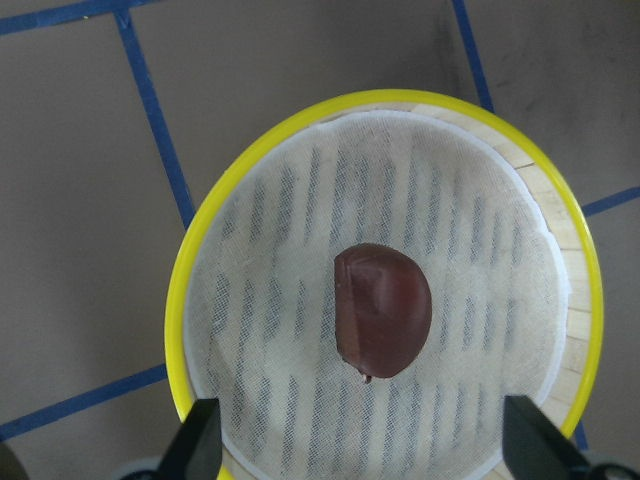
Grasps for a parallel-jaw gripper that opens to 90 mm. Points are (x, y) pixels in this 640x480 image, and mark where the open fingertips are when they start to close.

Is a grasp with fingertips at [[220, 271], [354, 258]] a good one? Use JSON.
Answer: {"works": false, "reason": "finger_hits_object"}

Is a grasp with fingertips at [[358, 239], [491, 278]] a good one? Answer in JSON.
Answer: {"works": false, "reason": "finger_hits_object"}

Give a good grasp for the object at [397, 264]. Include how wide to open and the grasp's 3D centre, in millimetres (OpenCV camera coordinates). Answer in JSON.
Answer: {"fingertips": [[309, 308], [434, 302]], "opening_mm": 68, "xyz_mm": [26, 34, 242]}

